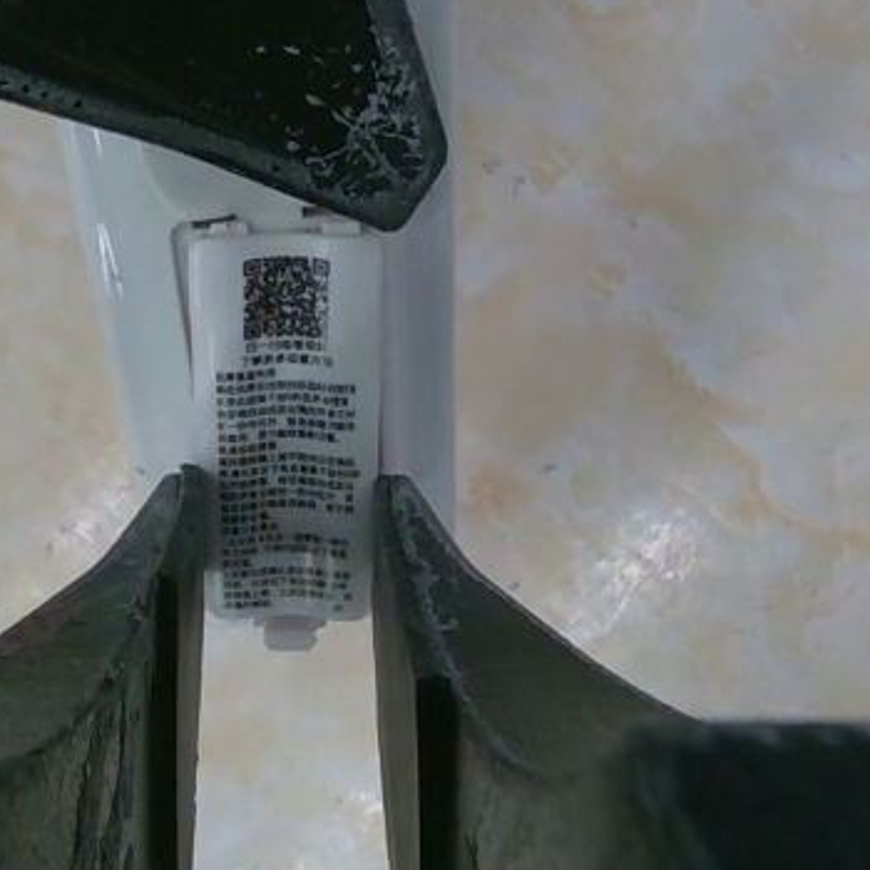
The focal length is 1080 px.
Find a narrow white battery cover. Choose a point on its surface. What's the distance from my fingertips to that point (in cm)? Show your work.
Where the fingertips would meet: pixel (295, 499), depth ≈ 14.9 cm
Narrow white battery cover: pixel (287, 418), depth ≈ 14.4 cm
Forward = object depth - fingertip depth = 14.4 - 14.9 = -0.5 cm
Right of the fingertips ≈ -0.1 cm
Down from the fingertips ≈ -1.1 cm
Straight-line distance = √(forward² + right² + down²) = √((-0.5)² + (-0.1)² + (-1.1)²) = 1.2 cm
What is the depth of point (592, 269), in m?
0.25
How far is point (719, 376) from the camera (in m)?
0.25
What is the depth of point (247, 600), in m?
0.15
